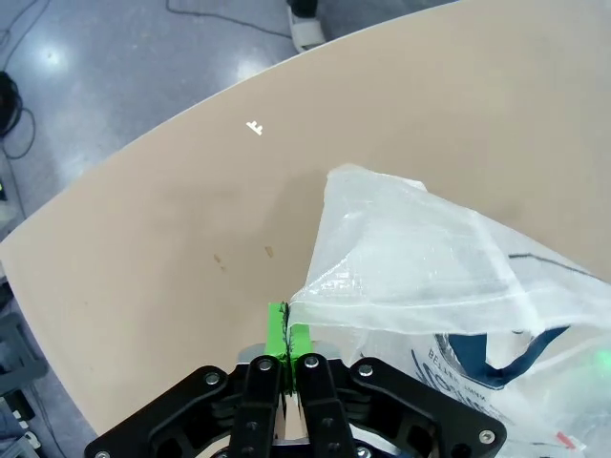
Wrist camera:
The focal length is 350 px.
the point at column 179, row 85–the shiny grey floor seen at column 124, row 67 distance (cm): 28.5
estimated 3D distance, the point at column 132, row 236 to the table seen at column 191, row 219 (cm): 7.9
point-to-point distance the point at column 495, row 312–the point at column 47, row 254 (cm): 49.1
depth reading for the table seen at column 191, row 219 (cm): 37.7
nearest to cam (the point at column 132, row 236|the shiny grey floor seen at column 124, row 67): point at column 132, row 236
the point at column 179, row 85 camera distance (cm): 117.9
